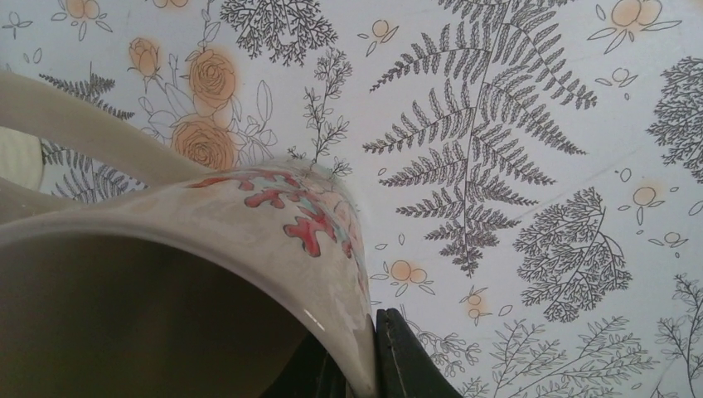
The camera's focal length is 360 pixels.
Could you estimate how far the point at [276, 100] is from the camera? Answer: The image puts the point at [276, 100] at a depth of 18.4 centimetres.
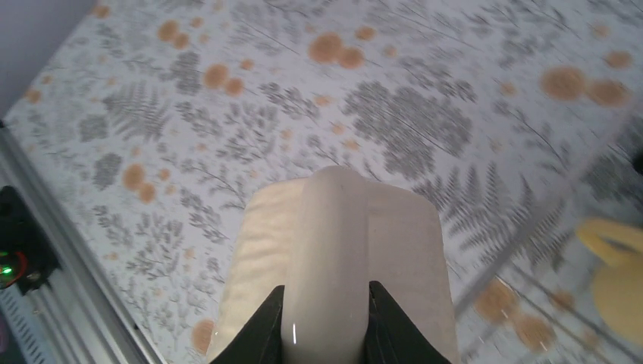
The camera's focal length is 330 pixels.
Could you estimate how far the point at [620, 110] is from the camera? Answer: The image puts the point at [620, 110] at a depth of 32.1 centimetres.
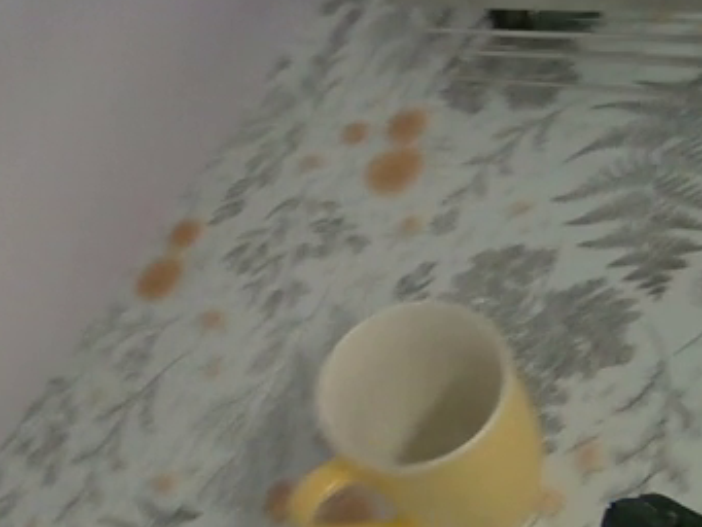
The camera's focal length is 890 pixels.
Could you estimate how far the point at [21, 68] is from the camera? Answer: The image puts the point at [21, 68] at a depth of 54.1 centimetres.
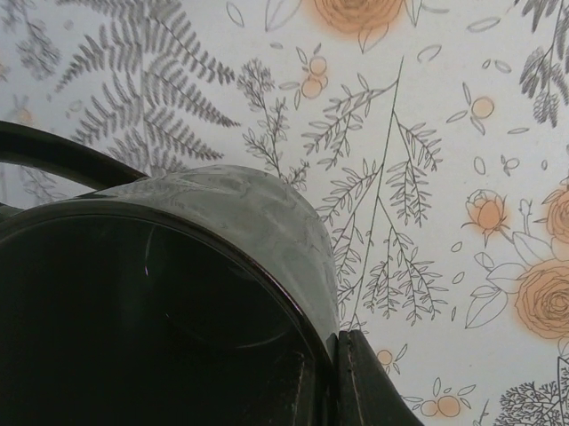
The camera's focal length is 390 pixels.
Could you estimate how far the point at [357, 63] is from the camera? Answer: The image puts the point at [357, 63] at a depth of 17.2 centimetres.
